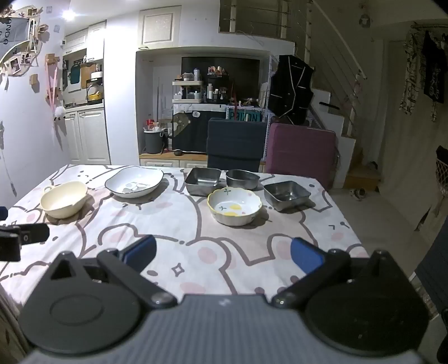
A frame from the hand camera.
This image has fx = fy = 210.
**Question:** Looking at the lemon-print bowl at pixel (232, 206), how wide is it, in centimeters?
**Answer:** I'd put it at 15.0 cm.

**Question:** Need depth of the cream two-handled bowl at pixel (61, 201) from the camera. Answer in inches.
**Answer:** 22.3 in or so.

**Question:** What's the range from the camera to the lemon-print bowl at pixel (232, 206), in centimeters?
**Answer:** 62.1 cm or so.

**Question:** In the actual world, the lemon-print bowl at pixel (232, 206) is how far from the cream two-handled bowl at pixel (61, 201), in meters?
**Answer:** It's about 0.596 m.

